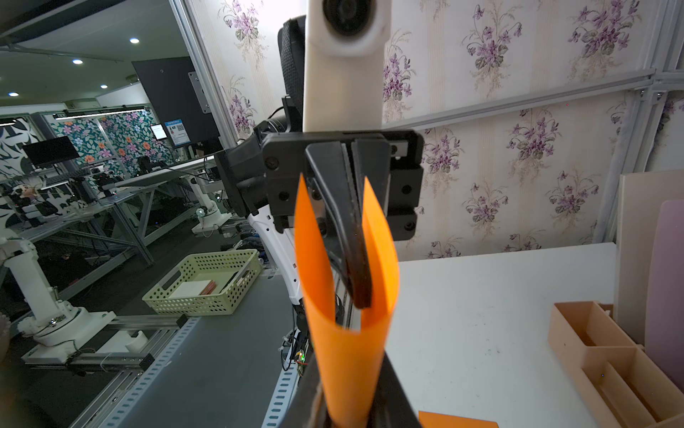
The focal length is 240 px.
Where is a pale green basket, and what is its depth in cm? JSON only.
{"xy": [219, 266], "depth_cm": 89.1}
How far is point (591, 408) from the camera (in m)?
0.362
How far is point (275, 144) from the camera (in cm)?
14.4
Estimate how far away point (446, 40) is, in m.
0.566
